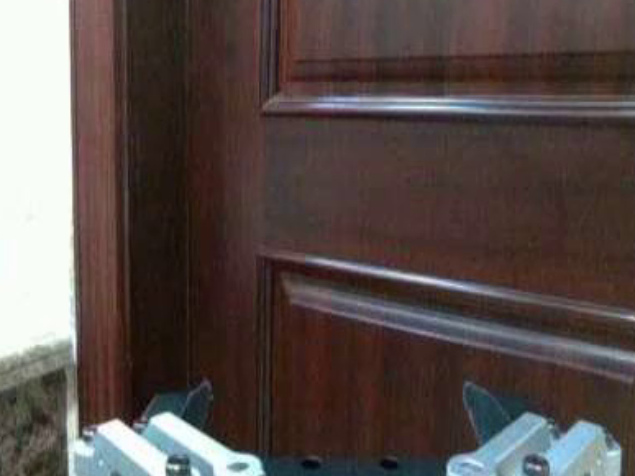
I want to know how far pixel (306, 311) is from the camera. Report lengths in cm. It's about 59.7 cm away.
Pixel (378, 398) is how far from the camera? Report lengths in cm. Close to 56.3 cm.
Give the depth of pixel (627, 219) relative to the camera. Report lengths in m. About 0.437 m from the camera.
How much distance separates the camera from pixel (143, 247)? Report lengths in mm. About 614 mm from the camera.
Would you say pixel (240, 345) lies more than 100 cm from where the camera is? No
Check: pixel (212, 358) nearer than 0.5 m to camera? No
